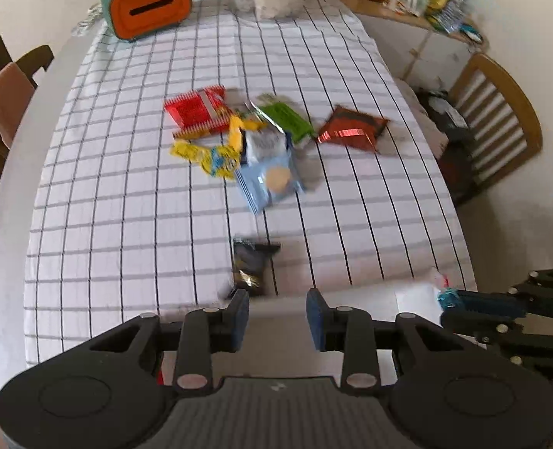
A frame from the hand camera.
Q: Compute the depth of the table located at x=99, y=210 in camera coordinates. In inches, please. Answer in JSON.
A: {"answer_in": 13.5}
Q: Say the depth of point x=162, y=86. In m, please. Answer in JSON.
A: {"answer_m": 0.442}
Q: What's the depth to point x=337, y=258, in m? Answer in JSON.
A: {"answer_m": 0.360}
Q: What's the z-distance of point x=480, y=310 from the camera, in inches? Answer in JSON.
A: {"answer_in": 5.9}
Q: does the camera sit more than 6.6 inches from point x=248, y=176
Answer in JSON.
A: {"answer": true}
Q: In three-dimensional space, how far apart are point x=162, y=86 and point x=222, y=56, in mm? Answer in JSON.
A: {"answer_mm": 137}
